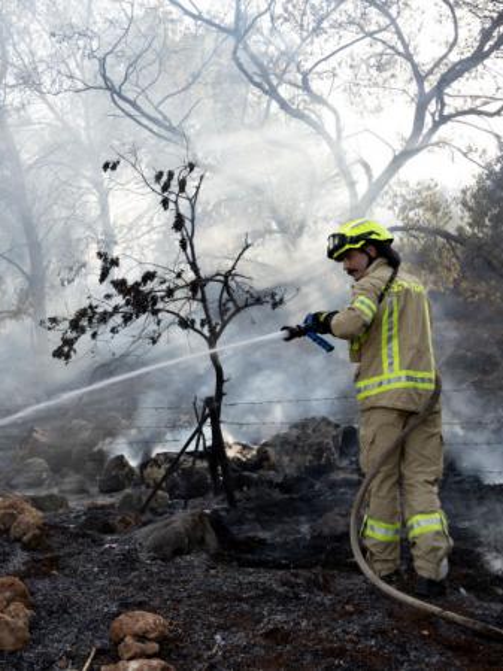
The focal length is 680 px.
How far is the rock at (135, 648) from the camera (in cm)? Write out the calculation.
Edge pixels: (117, 650), (159, 644)
Real size ~ 19.2 cm
Apparent size = sqrt((159 - 117)**2 + (650 - 644)**2) = 42 px
Depth = focal length * real size / apparent size = 680 * 19.2 / 42 = 310.9 cm
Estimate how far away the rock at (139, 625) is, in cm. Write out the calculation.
Edge pixels: (109, 626), (169, 624)
Real size ~ 28.4 cm
Apparent size = sqrt((169 - 109)**2 + (626 - 624)**2) = 60 px
Depth = focal length * real size / apparent size = 680 * 28.4 / 60 = 321.9 cm
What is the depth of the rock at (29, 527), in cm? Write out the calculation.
Edge pixels: (27, 508), (27, 546)
Real size ~ 26.9 cm
Apparent size = 546 - 508 = 38 px
Depth = focal length * real size / apparent size = 680 * 26.9 / 38 = 481.4 cm
